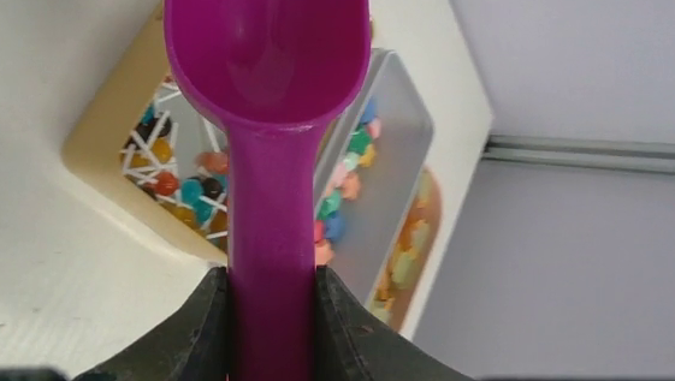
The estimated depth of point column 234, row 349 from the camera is twelve centimetres.
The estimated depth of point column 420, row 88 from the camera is fifty-three centimetres.
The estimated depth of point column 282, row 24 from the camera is sixteen centimetres.
